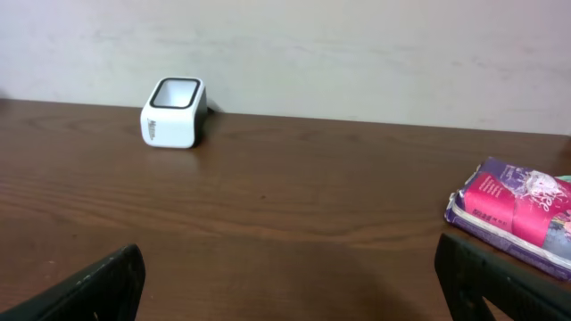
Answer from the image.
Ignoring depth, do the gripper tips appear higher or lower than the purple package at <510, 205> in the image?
lower

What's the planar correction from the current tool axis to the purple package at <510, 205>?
right: 0.243 metres, then down: 0.102 metres

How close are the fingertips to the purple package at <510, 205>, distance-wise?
0.325 metres

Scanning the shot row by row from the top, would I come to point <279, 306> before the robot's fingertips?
no

